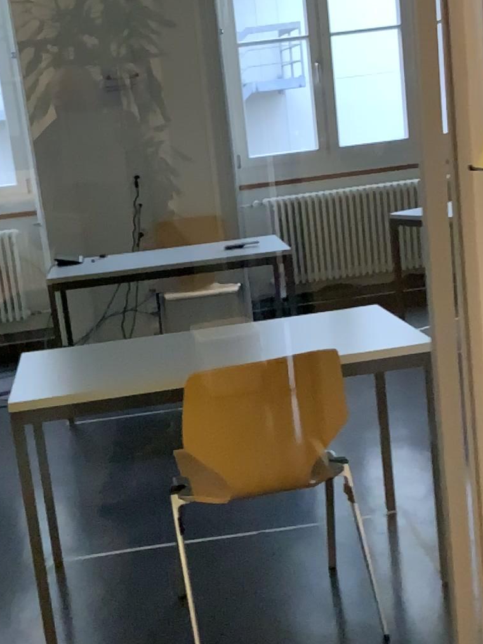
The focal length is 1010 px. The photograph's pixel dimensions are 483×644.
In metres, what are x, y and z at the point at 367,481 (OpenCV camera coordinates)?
(0.44, 0.56, 3.59)

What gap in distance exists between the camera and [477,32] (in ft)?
5.46

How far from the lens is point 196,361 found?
9.56 feet

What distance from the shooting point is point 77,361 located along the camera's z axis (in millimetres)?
2972

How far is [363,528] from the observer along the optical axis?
3391mm

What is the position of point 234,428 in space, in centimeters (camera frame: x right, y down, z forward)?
(-2, 27, 257)

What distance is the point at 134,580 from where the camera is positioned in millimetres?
3205

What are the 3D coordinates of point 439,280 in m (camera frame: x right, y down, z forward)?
(0.37, -0.08, 1.92)

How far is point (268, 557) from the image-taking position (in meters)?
3.28

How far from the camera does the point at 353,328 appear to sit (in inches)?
115

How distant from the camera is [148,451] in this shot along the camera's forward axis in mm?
4527

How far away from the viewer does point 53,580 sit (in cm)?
323
